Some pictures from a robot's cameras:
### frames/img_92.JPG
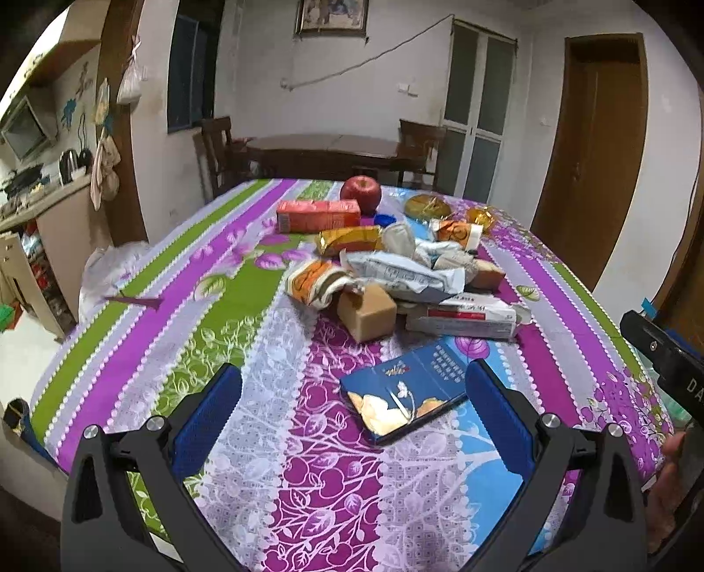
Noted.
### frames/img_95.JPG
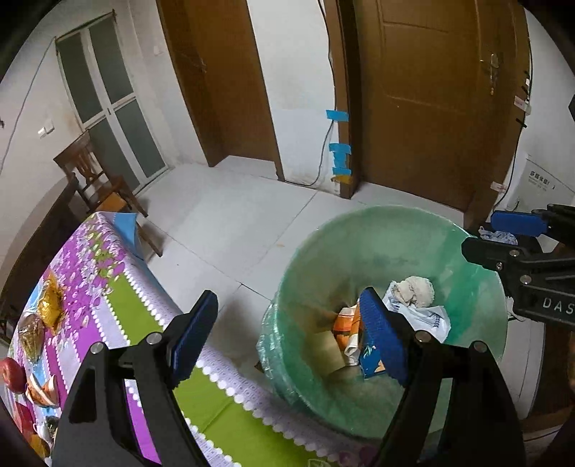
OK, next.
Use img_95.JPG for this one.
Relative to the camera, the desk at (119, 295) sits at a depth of 0.208 m.
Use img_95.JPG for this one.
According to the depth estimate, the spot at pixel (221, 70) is 1.343 m from the camera.
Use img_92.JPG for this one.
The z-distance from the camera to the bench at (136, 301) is 0.242 m.
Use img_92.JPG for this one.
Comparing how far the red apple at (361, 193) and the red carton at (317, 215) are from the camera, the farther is the red apple.
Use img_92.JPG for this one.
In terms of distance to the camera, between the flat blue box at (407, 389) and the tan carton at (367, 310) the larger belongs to the tan carton.
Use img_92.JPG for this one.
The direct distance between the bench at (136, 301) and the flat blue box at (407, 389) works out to 0.309 m.
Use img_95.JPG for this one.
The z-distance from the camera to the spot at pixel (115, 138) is 1.545 m.
